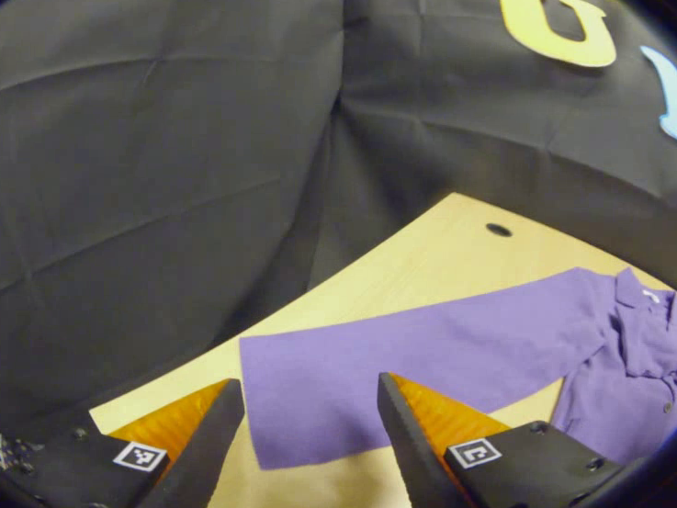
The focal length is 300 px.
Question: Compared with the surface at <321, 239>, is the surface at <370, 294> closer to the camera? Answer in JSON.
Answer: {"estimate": true}

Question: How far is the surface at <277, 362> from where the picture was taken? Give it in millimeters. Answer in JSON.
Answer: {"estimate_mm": 241}

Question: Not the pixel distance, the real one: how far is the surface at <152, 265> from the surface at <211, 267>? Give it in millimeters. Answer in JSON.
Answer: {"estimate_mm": 177}

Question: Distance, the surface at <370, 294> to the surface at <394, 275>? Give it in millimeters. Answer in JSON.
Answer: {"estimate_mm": 59}

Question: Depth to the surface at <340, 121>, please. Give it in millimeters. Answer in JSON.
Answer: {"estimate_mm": 912}

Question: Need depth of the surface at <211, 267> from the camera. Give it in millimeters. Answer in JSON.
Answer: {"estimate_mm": 753}

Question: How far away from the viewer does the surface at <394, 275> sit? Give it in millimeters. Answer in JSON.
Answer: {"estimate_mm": 382}

